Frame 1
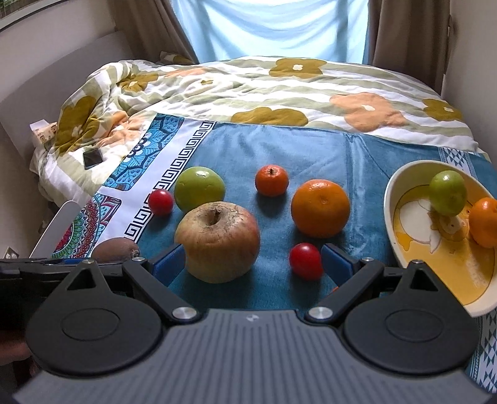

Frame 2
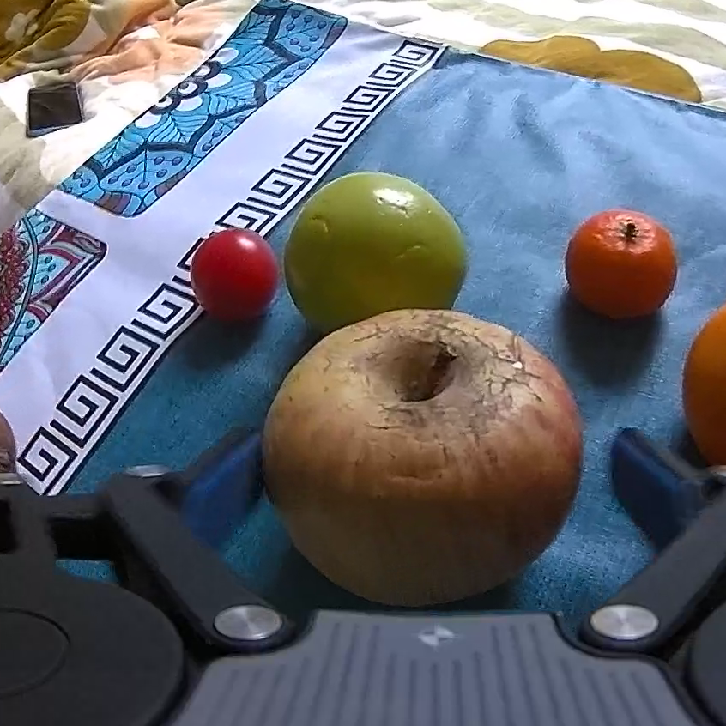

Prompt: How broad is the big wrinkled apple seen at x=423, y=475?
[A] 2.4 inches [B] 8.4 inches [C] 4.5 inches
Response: [A]

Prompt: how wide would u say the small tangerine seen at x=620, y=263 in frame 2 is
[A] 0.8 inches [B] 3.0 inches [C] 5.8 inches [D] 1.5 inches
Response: [D]

